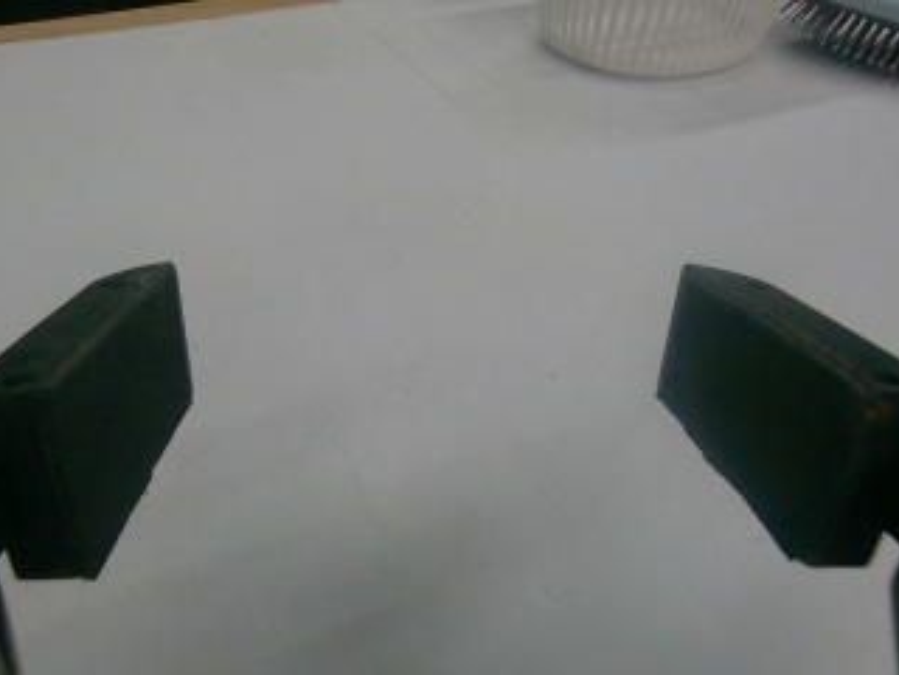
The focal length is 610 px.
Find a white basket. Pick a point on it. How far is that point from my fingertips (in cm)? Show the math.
Where the fingertips would meet: pixel (426, 311), depth ≈ 10.8 cm
White basket: pixel (653, 37), depth ≈ 29.8 cm
Forward = object depth − fingertip depth = 29.8 − 10.8 = 19.0 cm
Right of the fingertips ≈ 12.0 cm
Down from the fingertips ≈ -14.3 cm
Distance = √(forward² + right² + down²) = √(19.0² + 12.0² + (-14.3)²) = 26.6 cm
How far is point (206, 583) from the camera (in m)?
0.13
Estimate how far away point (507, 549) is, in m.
0.14
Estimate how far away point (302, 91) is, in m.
0.30
